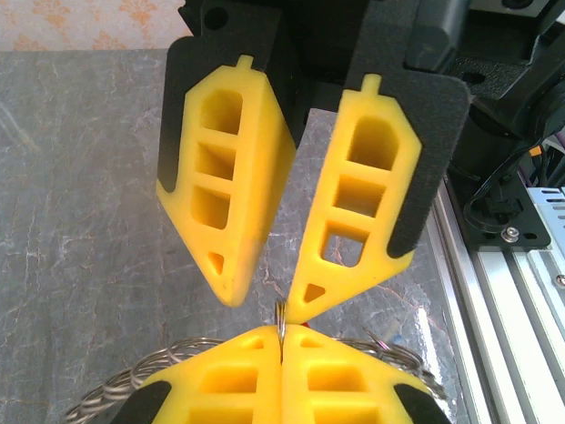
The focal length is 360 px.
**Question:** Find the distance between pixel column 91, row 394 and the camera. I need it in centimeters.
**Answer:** Roughly 25.0 cm.

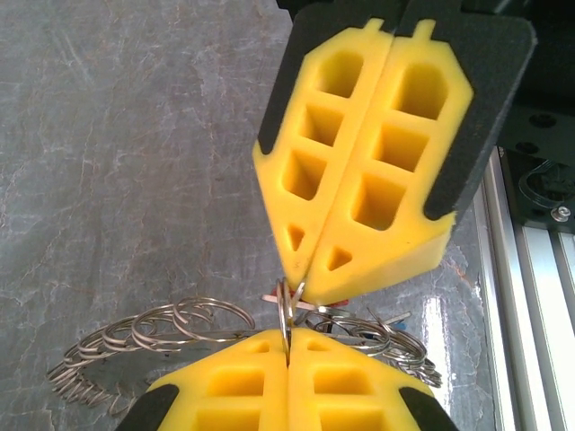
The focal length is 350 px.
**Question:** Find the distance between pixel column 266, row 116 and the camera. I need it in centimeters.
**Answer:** Roughly 8.9 cm.

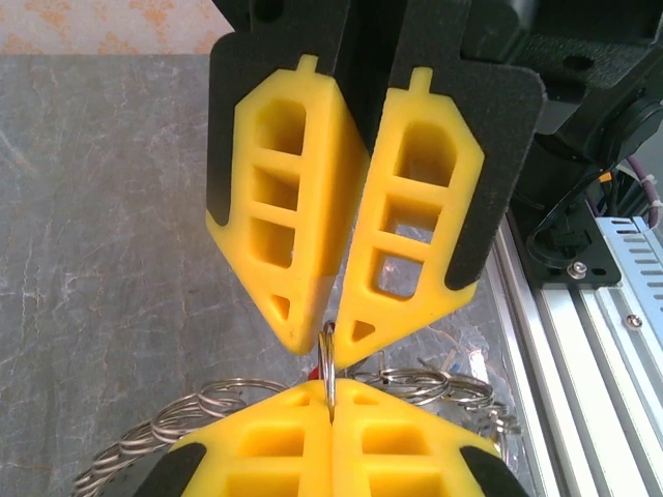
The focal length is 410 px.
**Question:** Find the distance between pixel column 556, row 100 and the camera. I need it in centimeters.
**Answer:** Roughly 10.1 cm.

